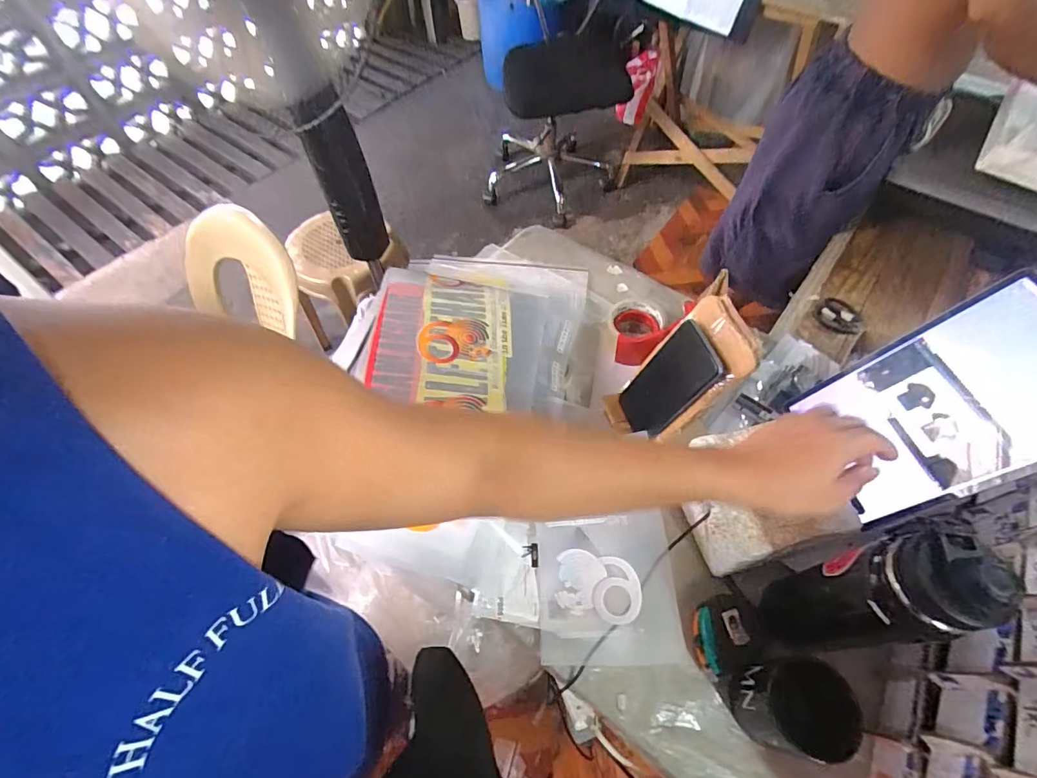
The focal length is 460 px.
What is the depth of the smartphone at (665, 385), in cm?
57.3
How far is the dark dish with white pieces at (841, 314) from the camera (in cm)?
83.1
